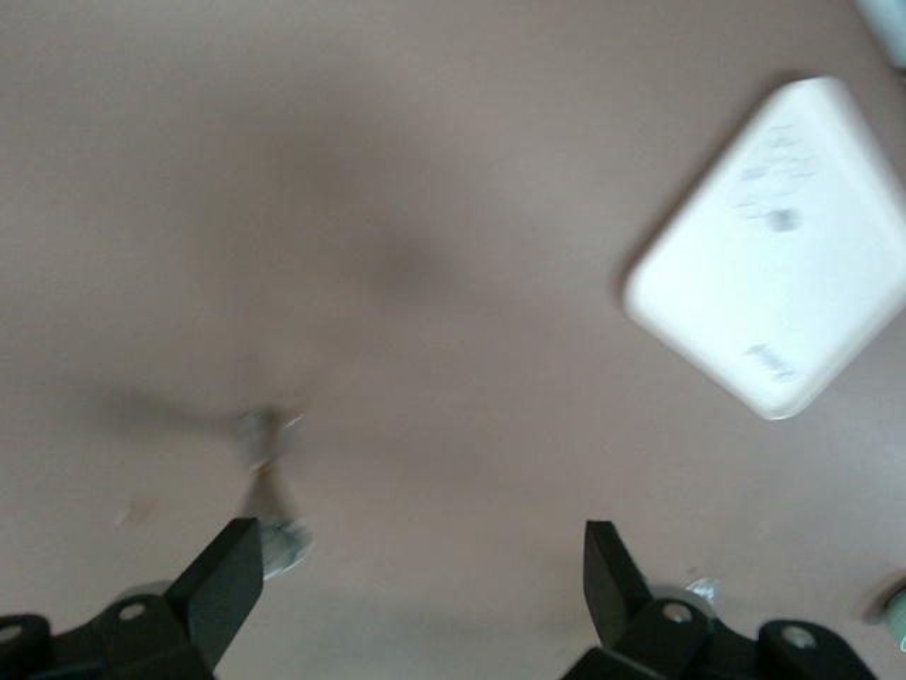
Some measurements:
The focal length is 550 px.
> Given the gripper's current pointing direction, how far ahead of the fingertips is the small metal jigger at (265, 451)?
25.9 centimetres
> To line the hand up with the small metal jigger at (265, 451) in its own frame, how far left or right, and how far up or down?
Left: 13.9 centimetres and down: 4.2 centimetres
